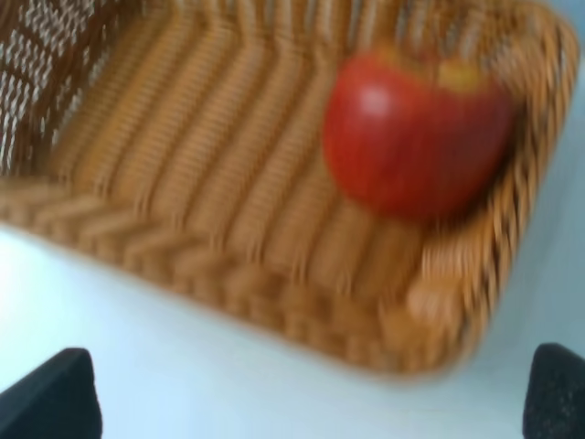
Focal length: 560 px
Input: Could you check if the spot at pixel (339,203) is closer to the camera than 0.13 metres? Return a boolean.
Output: False
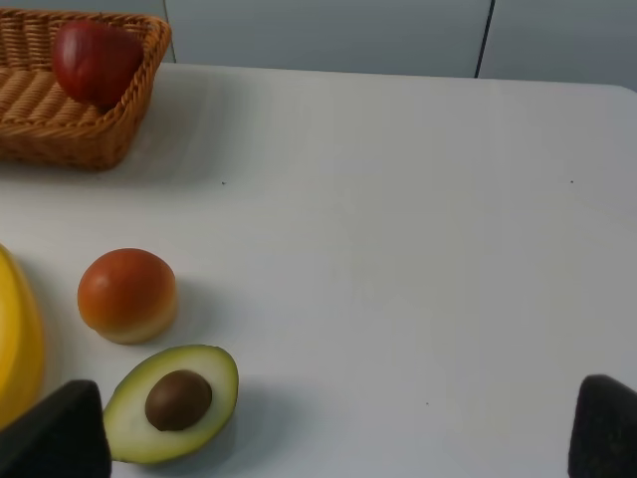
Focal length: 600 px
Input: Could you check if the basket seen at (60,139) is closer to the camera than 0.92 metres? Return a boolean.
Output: True
